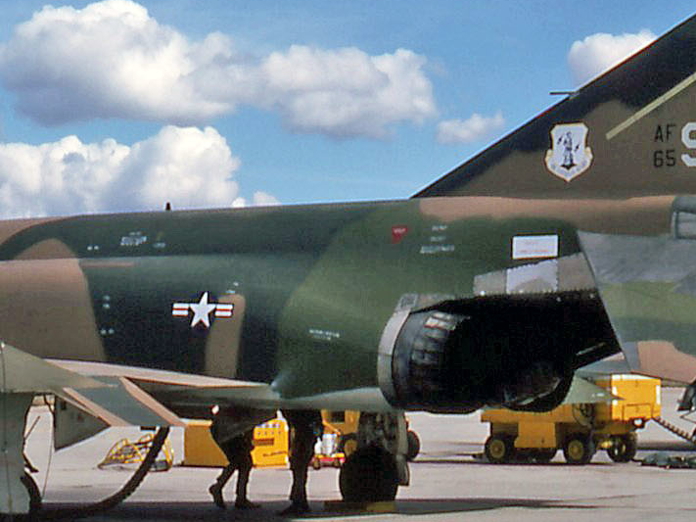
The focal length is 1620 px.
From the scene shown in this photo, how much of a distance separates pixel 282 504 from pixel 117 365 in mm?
4252

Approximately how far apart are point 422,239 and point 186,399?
257 cm

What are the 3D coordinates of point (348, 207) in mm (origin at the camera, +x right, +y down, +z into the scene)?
(-2, -513, 15493)

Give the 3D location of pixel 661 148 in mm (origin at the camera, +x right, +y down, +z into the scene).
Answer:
(2768, -996, 14528)

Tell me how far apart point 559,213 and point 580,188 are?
0.72m

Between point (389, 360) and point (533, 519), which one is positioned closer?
point (389, 360)

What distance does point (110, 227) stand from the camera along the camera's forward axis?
54.3 ft

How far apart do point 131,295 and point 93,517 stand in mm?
2972

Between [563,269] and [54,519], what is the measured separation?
5.90 meters

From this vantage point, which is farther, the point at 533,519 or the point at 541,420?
the point at 541,420

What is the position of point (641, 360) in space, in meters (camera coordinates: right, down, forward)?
(2.08, 0.71, 11.60)

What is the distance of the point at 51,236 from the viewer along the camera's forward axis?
661 inches

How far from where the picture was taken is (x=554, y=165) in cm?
1503

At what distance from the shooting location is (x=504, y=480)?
73.5ft

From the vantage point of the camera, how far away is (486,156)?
15.6 m

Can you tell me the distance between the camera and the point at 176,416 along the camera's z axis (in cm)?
1338

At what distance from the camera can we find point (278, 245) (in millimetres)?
15300

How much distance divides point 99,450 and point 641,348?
20713 mm

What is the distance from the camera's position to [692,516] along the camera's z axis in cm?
1691

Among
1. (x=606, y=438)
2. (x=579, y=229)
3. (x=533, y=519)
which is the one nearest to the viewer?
(x=579, y=229)

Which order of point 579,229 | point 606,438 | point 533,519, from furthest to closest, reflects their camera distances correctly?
1. point 606,438
2. point 533,519
3. point 579,229

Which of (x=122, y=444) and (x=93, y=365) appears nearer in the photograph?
(x=93, y=365)

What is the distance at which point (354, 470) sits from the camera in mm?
17640
